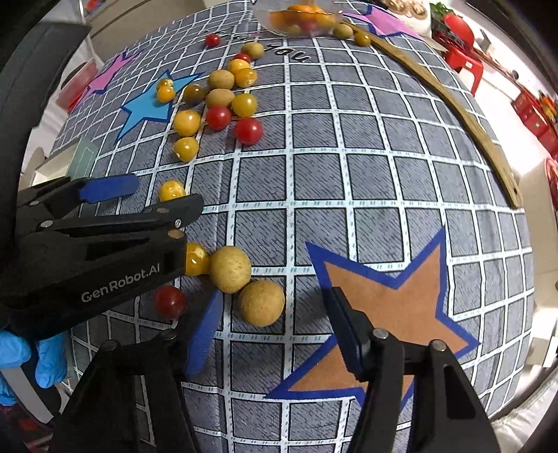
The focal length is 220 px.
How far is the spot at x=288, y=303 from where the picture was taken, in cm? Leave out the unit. 12.5
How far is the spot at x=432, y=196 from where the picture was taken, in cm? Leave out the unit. 12.8
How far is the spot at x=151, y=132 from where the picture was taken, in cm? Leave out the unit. 17.5
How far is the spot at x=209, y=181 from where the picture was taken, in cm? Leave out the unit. 15.0
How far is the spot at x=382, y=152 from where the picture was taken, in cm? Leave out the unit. 13.9
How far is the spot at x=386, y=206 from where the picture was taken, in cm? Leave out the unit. 13.0
